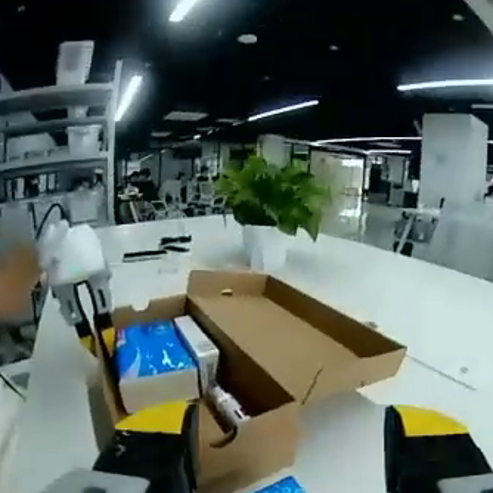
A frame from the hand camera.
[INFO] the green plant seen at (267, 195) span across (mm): 174
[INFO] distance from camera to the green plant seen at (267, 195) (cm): 85.0
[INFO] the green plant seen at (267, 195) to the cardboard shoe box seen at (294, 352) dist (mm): 583
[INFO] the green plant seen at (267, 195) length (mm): 326
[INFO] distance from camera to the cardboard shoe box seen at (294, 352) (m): 0.354
